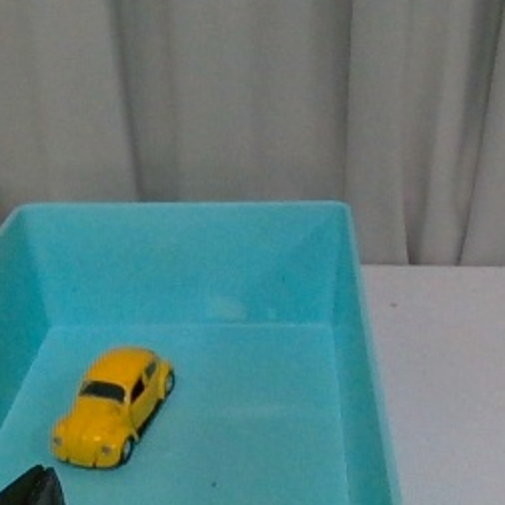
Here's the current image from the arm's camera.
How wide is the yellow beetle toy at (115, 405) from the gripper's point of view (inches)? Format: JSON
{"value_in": 1.7}
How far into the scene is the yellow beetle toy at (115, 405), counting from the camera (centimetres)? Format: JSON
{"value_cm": 45.9}
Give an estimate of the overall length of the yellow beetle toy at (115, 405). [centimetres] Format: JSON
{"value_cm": 8.2}
